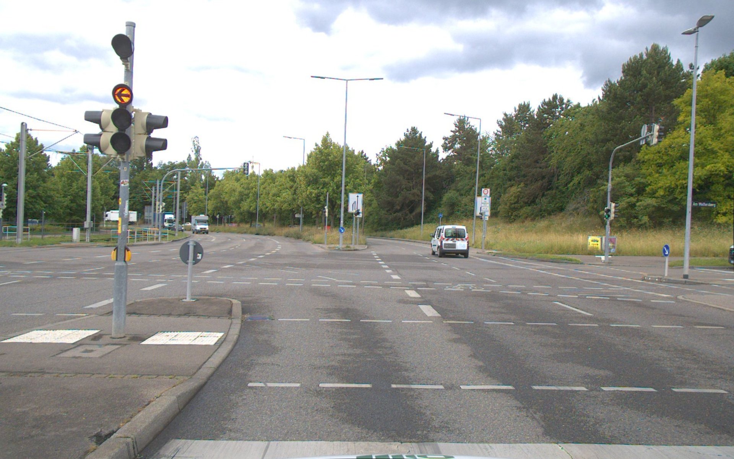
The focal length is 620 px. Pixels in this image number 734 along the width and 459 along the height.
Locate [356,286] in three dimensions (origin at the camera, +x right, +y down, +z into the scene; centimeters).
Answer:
(-42, 151, 1617)

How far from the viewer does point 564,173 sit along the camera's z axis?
68.0 meters

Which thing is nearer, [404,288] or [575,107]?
[404,288]

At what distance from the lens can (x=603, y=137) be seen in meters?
54.6

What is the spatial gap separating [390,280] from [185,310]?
864 cm

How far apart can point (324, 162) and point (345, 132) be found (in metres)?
20.2

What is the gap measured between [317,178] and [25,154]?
109ft

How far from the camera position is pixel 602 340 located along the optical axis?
28.3ft

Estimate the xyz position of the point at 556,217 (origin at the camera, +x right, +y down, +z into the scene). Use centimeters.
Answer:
(1987, -90, 6700)

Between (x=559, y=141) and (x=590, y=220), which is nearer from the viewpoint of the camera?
(x=590, y=220)

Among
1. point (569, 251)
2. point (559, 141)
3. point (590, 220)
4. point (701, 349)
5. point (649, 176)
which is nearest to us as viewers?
point (701, 349)

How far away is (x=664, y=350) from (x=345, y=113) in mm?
36483

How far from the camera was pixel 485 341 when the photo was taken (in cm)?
839

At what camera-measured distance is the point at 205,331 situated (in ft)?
28.1

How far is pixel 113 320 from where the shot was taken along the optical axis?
9455 millimetres

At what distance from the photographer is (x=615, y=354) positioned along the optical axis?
772 centimetres

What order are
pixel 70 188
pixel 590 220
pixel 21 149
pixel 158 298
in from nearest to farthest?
pixel 158 298
pixel 590 220
pixel 21 149
pixel 70 188

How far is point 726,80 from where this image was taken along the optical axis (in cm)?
4952

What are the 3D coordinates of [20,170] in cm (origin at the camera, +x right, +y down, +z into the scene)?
(-3806, -574, 6656)

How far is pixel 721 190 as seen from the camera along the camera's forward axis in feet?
153

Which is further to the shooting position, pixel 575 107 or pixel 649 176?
pixel 575 107

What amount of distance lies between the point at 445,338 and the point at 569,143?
58.5m

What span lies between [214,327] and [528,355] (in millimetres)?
4454
